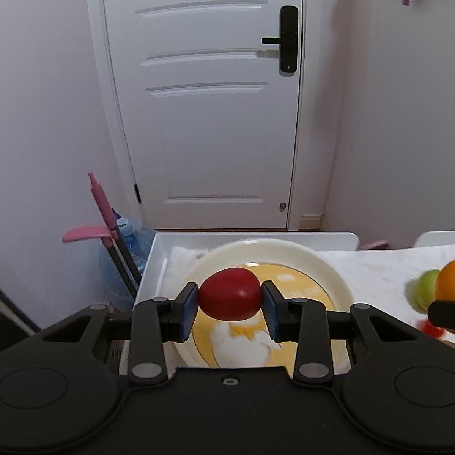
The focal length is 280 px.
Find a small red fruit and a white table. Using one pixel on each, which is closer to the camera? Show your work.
Small red fruit: pixel (229, 294), depth ≈ 13.7 cm
White table: pixel (379, 265), depth ≈ 35.2 cm
Compare the depths: 13.7 < 35.2
Answer: small red fruit
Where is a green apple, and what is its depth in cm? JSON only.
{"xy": [426, 290], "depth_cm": 27.8}
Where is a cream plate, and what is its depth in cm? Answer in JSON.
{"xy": [325, 271], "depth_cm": 32.2}
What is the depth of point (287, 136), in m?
1.159
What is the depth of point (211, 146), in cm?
119.6
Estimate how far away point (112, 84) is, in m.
0.990
